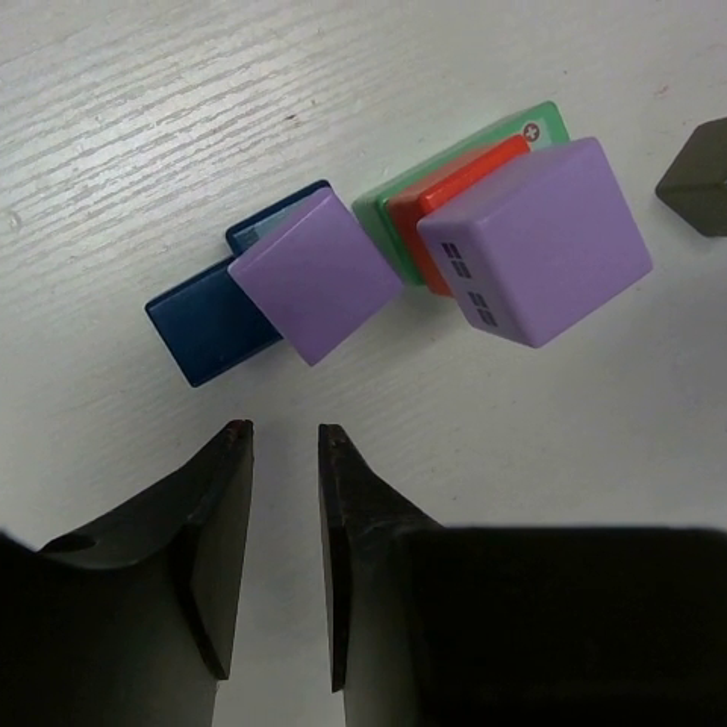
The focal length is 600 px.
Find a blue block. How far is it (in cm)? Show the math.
Location: (211, 326)
Opposite edges: (187, 280), (237, 364)
Size in the image = √((237 − 187)² + (364 − 280)²) = 98 px
Physical size ≈ 2.9 cm
Distance = focal length × physical size ÷ size in the image = 600 × 2.9 ÷ 98 = 17.8 cm
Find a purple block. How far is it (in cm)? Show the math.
Location: (536, 246)
Opposite edges: (452, 293), (624, 200)
Size in the image = √((624 − 452)² + (293 − 200)²) = 196 px
Physical size ≈ 3.8 cm
Distance = focal length × physical size ÷ size in the image = 600 × 3.8 ÷ 196 = 11.6 cm
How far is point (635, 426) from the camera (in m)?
0.23
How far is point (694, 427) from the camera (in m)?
0.23
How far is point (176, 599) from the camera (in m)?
0.08
